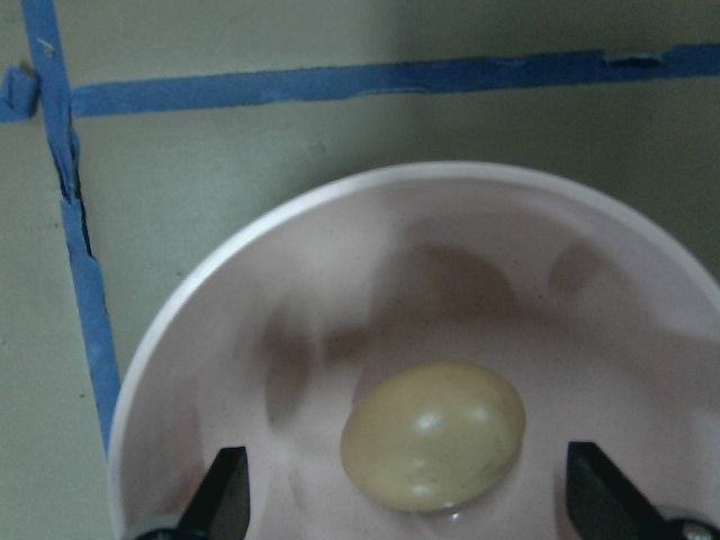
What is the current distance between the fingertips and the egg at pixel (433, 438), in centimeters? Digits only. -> 1.6
